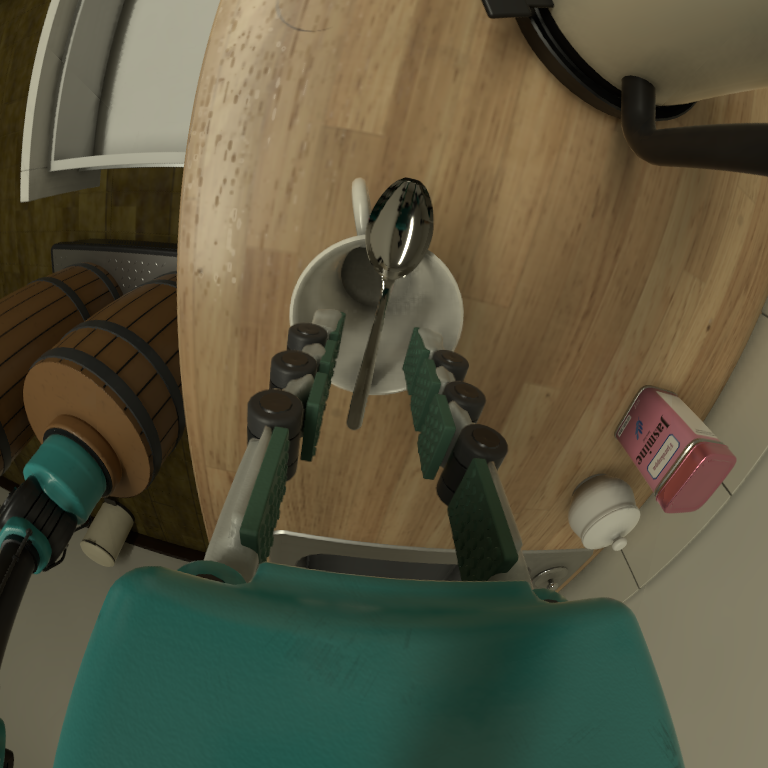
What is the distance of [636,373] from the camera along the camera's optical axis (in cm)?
31.4

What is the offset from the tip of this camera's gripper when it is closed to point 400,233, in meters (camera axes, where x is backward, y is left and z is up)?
(-0.005, -0.011, 0.058)

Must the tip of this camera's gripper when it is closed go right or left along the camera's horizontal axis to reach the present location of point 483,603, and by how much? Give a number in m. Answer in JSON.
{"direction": "right", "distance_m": 0.018}

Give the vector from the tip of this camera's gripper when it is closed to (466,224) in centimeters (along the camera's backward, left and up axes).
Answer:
(-9.4, -6.3, 10.6)

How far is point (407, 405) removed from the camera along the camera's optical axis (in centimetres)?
32.6

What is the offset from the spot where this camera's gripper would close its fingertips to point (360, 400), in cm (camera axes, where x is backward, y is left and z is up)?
(-5.2, 0.9, -1.8)

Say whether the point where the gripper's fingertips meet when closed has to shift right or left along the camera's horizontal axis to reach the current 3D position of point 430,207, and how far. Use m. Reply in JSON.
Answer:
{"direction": "right", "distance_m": 0.023}

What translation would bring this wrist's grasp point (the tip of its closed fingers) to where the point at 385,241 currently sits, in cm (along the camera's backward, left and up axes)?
(-0.6, -0.4, 5.4)

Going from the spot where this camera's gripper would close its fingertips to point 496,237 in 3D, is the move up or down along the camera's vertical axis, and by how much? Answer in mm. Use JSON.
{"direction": "up", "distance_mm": 99}

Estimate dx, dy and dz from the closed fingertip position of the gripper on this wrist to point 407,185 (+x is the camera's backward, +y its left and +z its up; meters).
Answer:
(0.011, -0.014, 0.074)

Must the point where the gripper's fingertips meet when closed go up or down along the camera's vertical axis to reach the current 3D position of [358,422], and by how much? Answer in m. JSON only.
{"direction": "down", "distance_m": 0.031}

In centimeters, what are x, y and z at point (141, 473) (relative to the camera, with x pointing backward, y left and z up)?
(-61.4, 49.0, -18.1)

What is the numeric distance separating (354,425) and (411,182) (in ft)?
0.440

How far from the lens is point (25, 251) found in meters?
0.982

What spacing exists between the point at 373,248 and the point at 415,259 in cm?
1.9

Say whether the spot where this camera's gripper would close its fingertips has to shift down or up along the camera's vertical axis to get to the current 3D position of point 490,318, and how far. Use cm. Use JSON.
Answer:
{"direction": "up", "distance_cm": 4.3}

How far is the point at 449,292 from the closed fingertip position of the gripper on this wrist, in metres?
0.058

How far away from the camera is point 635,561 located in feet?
1.355

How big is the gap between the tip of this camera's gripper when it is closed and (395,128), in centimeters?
17.4
